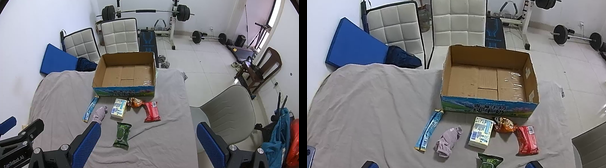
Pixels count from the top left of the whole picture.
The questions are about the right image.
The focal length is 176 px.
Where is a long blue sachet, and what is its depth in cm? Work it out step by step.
Position in the image: (429, 130)
Endpoints: (419, 151), (438, 109)
Apparent size = √((438 - 419)² + (151 - 109)²) = 46 px
Actual size ≈ 15.9 cm
Distance from the camera = focal length × actual size / apparent size = 176 × 15.9 / 46 = 60.8 cm
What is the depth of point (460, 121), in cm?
59.9
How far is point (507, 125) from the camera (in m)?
0.55
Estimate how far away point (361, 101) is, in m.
0.64
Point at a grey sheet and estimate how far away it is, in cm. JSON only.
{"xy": [359, 110], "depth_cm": 61.8}
